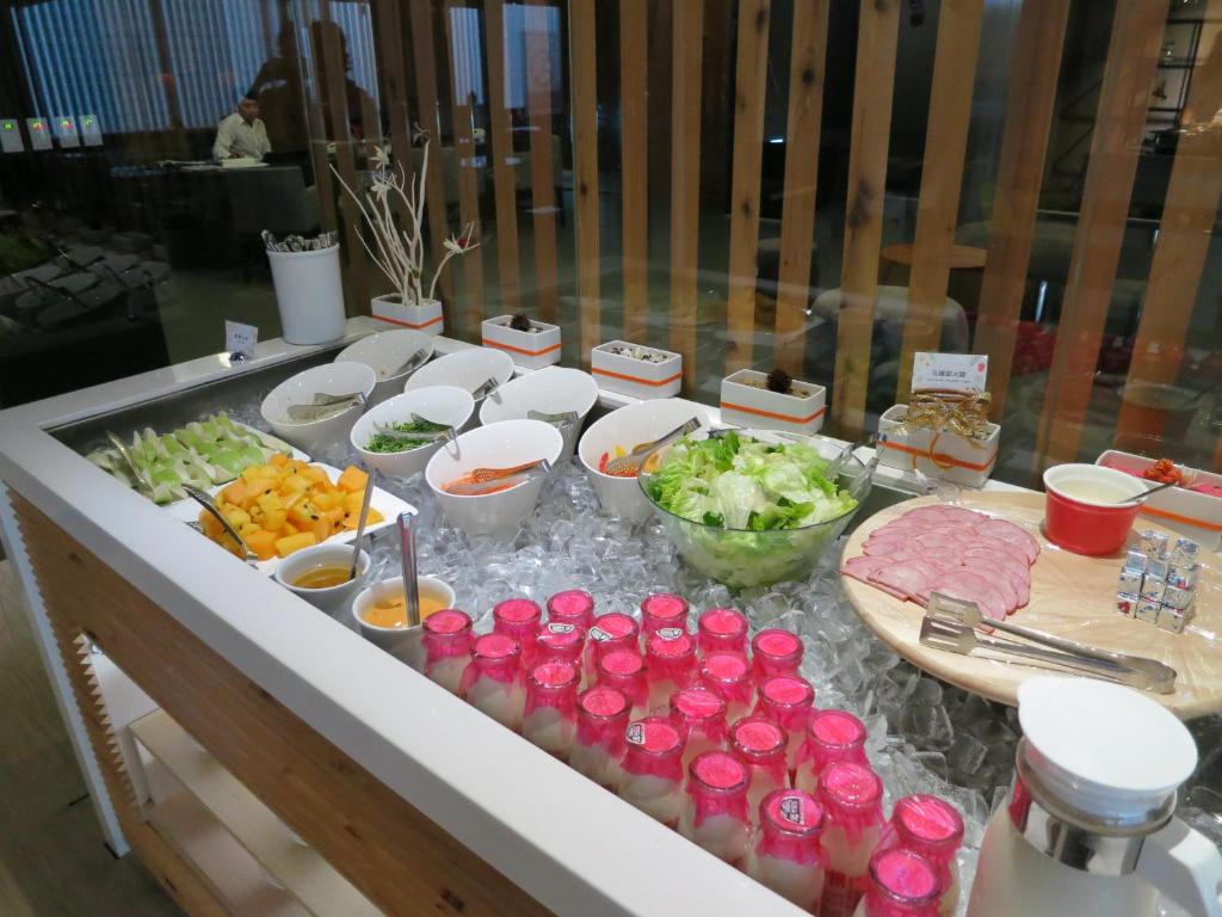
**Question:** The white rectangular dish with orange stripe at (936, 450) is bigger or the serving tong at (1050, 648) is bigger?
**Answer:** The serving tong

**Question:** What's nearer the camera in this picture, the serving tong at (1050, 648) or the white bowl at (493, 456)?
**Answer:** The serving tong

**Question:** Which one is closer to the lens, the white rectangular dish with orange stripe at (936, 450) or the plastic bottle with pink cap at (717, 806), in this image?
**Answer:** The plastic bottle with pink cap

**Question:** What's the actual width across the white bowl at (493, 456)?
**Answer:** 0.6 feet

**Question:** Please work out how wide the small white bowl of honey at (393, 615) is.
**Answer:** 0.4 feet

